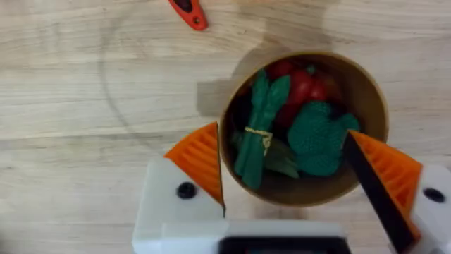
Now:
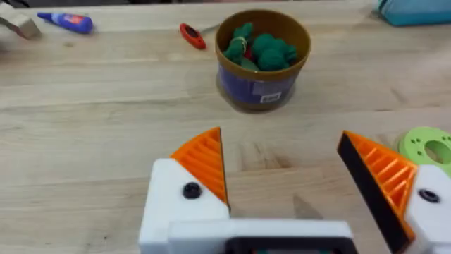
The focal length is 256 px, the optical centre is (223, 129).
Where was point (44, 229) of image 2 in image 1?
out of view
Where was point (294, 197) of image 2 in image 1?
out of view
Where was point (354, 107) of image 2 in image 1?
out of view
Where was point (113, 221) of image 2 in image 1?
out of view
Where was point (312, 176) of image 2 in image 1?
out of view
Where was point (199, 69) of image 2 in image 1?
[232, 202]
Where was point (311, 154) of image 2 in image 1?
out of view
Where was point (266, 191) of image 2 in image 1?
out of view
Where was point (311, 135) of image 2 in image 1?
out of view
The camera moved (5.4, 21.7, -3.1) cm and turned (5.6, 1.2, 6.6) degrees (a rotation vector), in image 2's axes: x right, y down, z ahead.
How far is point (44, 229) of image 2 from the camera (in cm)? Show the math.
Match in image 1: out of view, so can't triangulate
Depth by eye ≈ 28.8 cm
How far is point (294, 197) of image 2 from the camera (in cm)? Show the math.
Match in image 1: out of view, so can't triangulate
Depth by eye ≈ 32.6 cm
